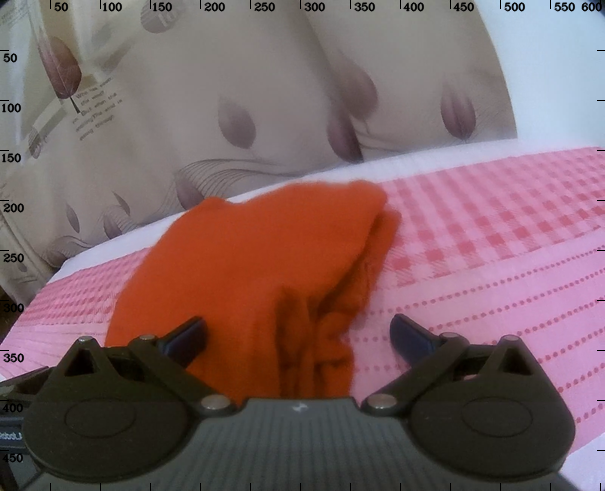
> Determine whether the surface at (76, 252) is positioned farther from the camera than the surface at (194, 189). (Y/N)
Y
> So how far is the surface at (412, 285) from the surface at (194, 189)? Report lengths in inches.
15.5
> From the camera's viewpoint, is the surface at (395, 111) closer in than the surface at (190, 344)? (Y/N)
N
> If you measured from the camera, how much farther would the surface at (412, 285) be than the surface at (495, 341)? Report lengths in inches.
2.1
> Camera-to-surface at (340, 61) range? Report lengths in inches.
10.5
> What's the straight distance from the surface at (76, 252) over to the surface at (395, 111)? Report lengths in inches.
31.4
